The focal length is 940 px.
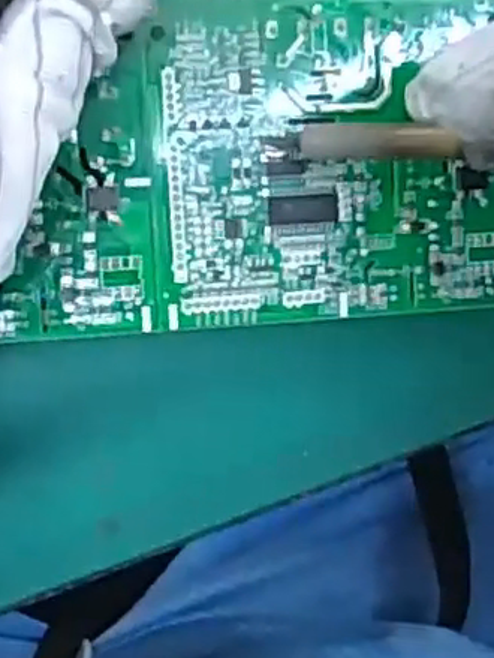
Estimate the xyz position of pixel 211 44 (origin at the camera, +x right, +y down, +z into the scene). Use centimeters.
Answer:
(-0.9, -7.2, 23.8)

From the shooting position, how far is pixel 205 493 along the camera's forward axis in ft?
0.902

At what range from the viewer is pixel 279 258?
246 mm

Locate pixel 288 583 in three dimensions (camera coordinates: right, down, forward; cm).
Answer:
(1.9, 12.0, 44.8)

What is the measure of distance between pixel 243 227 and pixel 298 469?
0.078 metres

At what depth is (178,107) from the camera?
0.782 feet

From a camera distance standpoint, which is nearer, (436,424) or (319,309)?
(319,309)

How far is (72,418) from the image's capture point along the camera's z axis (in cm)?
26.4

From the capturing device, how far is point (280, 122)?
24.2cm

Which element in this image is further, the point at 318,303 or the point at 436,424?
the point at 436,424

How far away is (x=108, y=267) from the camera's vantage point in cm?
23.8

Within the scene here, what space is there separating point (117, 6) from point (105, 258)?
2.63 inches

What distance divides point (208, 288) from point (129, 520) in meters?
0.073

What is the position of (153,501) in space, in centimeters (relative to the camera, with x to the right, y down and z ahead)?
(-2.7, 4.9, 27.1)

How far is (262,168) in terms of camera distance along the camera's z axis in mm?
243

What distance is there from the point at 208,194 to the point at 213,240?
0.012 m

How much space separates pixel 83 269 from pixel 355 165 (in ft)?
0.249

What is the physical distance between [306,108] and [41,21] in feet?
0.262

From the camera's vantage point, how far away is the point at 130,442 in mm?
269

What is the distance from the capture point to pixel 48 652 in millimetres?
413
